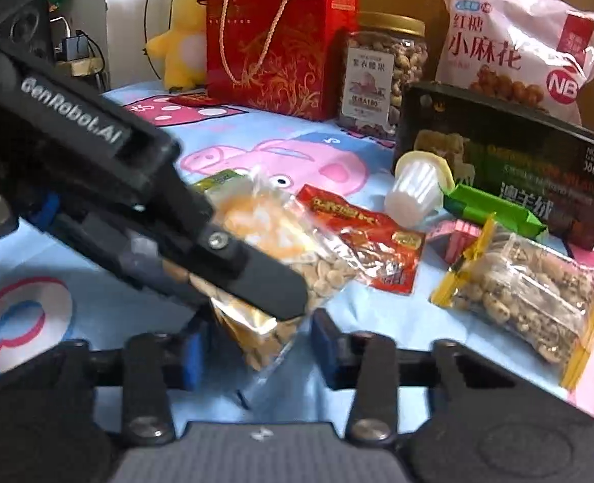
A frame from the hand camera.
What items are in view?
Robot gripper, wrapped snacks, jelly cup, dark box, jar, gift bag, yellow plush, snack bag.
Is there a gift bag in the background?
Yes, a red one.
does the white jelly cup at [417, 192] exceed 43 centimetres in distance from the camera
no
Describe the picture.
A black robotic gripper is over a clear-wrapped snack on a blue cartoon-print cloth, with other snacks, a jar, a box and a red gift bag around it.
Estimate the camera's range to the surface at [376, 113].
43.3 centimetres
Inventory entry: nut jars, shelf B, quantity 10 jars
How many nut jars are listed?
The entry lists 10 jars.
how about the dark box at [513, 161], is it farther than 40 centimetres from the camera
no
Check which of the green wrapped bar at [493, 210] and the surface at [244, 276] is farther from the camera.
the green wrapped bar at [493, 210]
